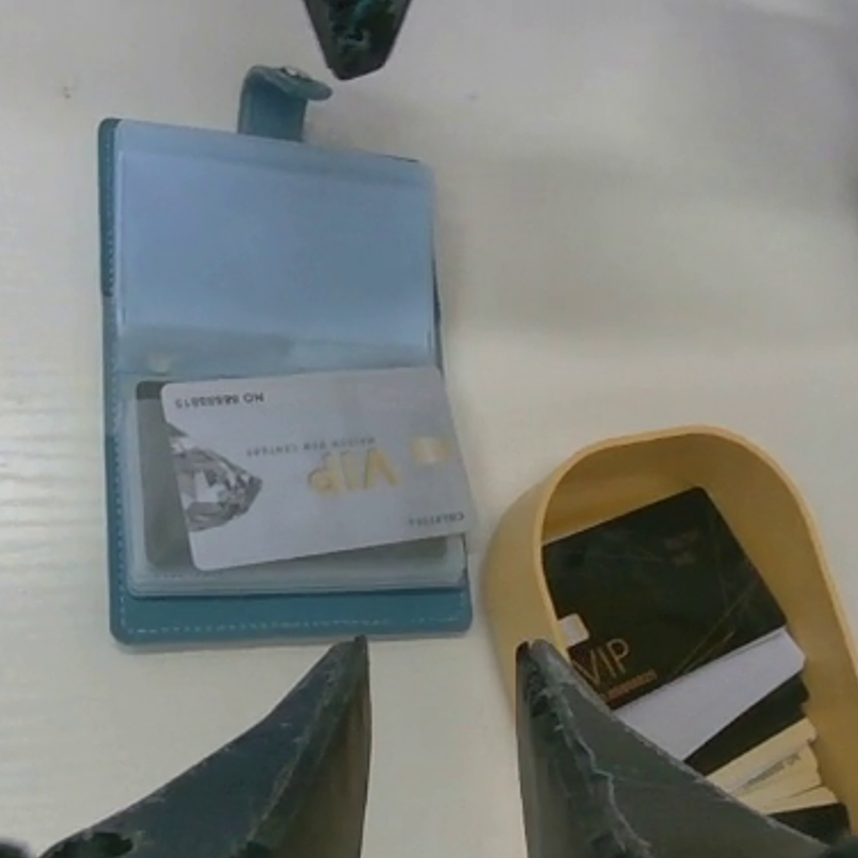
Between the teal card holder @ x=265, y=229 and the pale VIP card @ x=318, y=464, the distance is 2.9 in.
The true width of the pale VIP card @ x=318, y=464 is 2.1 in.
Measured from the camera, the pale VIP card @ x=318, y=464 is 11.2 in away.
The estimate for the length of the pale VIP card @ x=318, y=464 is 3.4 in.
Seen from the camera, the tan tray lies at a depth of 12.2 in.
